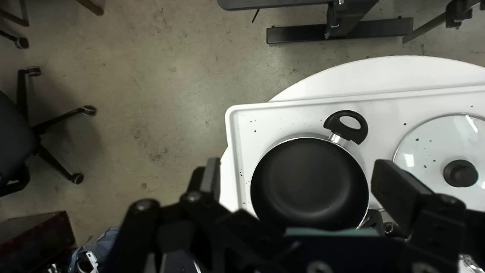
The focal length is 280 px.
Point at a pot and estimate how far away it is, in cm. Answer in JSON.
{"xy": [308, 170], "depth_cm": 69.9}
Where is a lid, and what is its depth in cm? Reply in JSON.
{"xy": [428, 148], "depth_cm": 62.9}
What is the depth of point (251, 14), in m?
1.452
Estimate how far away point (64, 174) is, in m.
1.841
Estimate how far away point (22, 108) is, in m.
1.782
